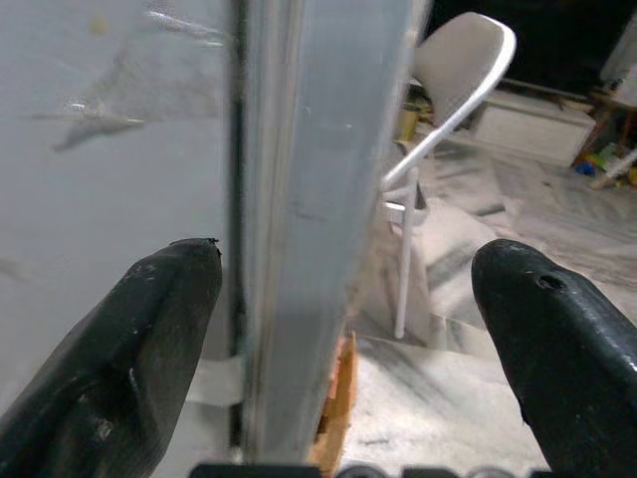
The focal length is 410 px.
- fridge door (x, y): x=319, y=199
